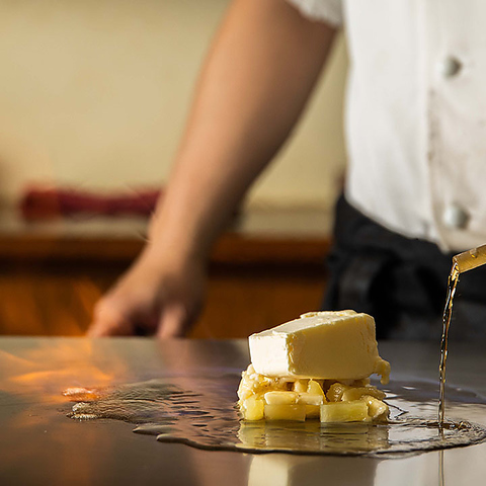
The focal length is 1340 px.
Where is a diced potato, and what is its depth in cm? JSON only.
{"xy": [344, 412], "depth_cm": 80.0}
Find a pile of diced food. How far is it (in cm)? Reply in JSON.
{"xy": [315, 370], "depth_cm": 82.1}
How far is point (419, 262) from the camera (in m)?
1.223
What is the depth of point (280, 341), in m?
0.813
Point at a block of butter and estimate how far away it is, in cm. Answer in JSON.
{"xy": [320, 347], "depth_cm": 82.0}
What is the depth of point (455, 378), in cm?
94.2
